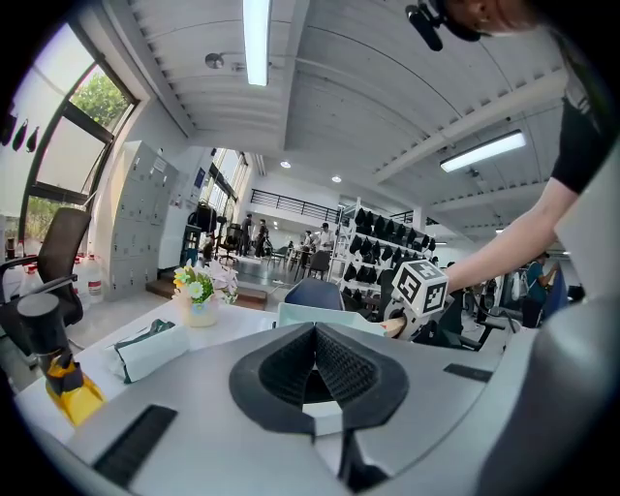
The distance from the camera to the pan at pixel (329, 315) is 31.4 cm.
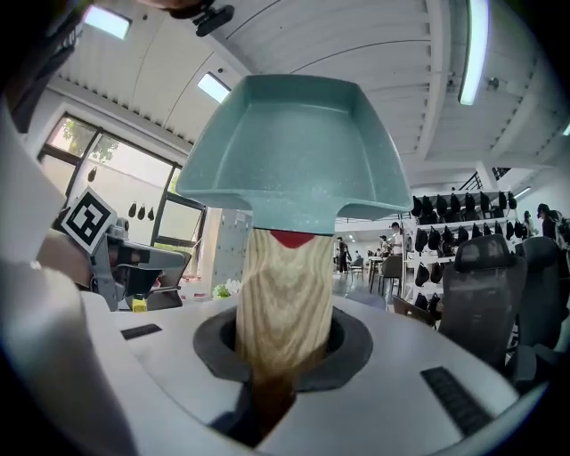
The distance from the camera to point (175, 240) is 218.9 cm.
